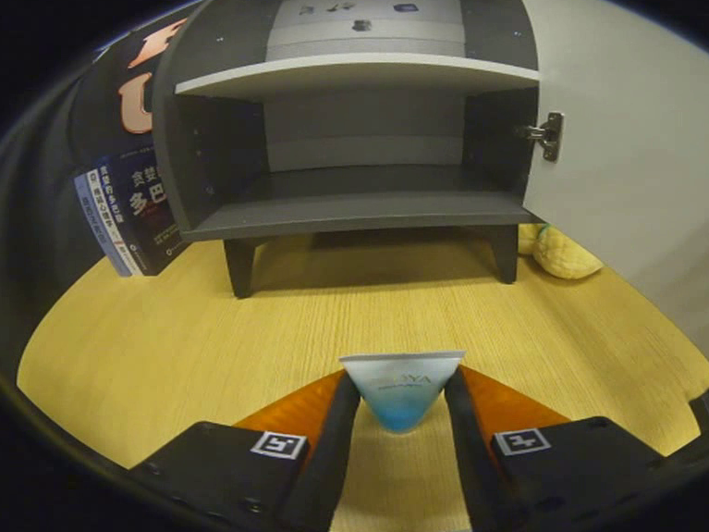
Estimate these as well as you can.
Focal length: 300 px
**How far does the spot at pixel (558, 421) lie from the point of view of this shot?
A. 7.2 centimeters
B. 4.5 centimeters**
A.

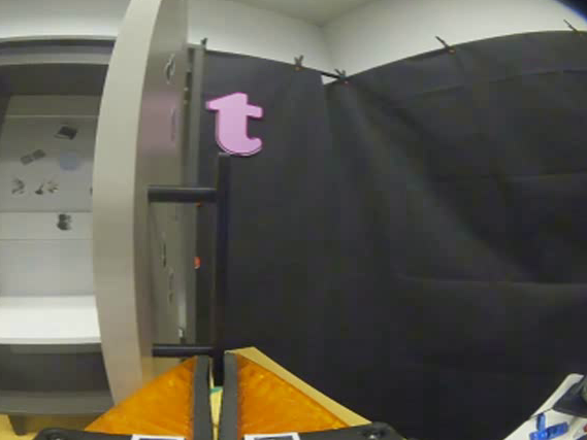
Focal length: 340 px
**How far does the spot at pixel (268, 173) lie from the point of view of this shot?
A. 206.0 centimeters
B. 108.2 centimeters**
B.

